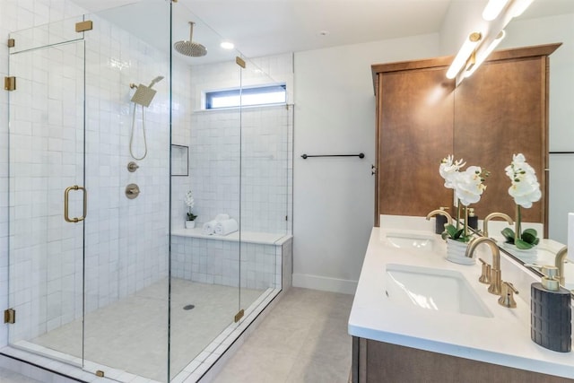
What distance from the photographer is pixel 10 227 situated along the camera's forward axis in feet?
6.08

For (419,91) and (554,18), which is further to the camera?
(419,91)

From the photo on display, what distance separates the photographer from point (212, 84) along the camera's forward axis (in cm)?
307

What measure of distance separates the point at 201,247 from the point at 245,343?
1.03 meters

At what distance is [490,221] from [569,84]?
27.4 inches

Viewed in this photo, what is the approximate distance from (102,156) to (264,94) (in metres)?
1.75

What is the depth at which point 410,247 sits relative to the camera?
184 cm

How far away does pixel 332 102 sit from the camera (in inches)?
117

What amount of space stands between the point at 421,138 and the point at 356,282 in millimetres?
1658

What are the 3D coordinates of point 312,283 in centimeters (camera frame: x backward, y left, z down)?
(-309, -29, 105)

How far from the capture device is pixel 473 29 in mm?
1667

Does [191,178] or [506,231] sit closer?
[506,231]

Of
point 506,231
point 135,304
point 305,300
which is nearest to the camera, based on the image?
point 506,231

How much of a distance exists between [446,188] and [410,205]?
0.27 meters

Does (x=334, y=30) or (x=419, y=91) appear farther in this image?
(x=334, y=30)

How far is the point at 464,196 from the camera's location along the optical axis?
1290 millimetres

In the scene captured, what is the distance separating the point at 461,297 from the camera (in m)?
1.12

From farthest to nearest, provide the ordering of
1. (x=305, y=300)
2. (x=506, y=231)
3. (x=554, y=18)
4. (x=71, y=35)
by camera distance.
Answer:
(x=305, y=300)
(x=71, y=35)
(x=506, y=231)
(x=554, y=18)

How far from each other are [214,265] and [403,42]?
2.93 metres

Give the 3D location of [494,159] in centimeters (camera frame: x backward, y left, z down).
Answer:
(-146, -111, -17)

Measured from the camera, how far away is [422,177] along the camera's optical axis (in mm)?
2053

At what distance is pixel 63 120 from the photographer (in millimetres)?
2057

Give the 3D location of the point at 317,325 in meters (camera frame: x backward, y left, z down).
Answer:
(-2.30, -0.26, 1.13)
